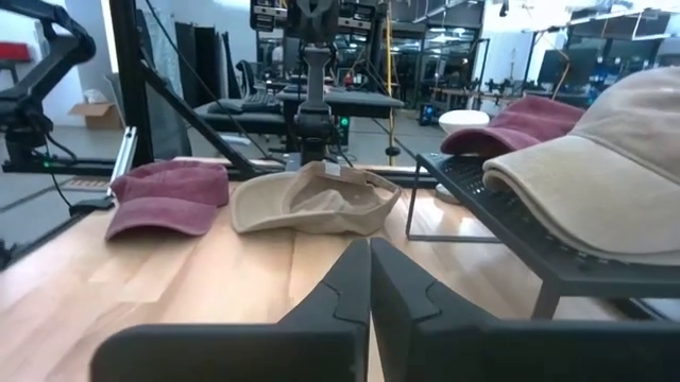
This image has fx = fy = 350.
**Who's closer to the camera, the point at (572, 53) or the point at (577, 283)?**
the point at (577, 283)

**Estimate how far the point at (425, 124) lies from the point at (572, 53) in the physical scene. Answer in feet. Don't use digits.**
six feet

**Please give distance of the point at (242, 106) from the point at (105, 249). Answer in feet. Don't use digits.**
three feet

**please estimate depth for the point at (296, 98)
Answer in feet. Don't use digits.**
four feet

**From the point at (408, 25), how far is the point at (577, 283), in feet? Don't use digits.**
seventeen feet

**Distance from camera: which is greater, the point at (105, 249) or the point at (408, 25)?**
the point at (408, 25)

**Camera distance of the point at (242, 106), in feet? Don't use digits.**
four feet

